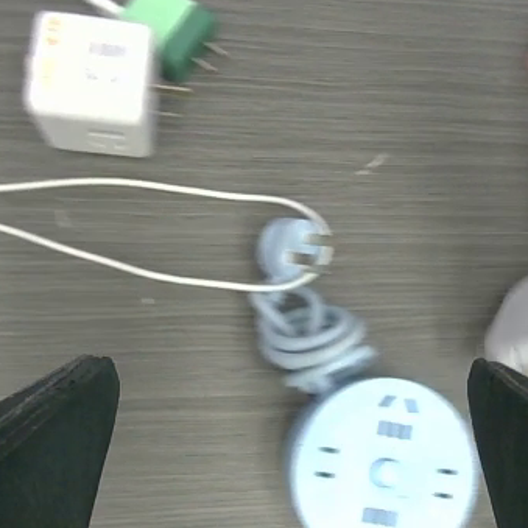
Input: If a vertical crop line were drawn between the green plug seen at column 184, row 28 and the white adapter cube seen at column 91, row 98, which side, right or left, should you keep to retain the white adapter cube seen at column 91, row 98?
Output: left
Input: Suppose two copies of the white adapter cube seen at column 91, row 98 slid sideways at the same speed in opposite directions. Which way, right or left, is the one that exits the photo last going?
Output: right
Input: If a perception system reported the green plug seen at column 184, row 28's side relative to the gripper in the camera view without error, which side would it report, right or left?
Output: left
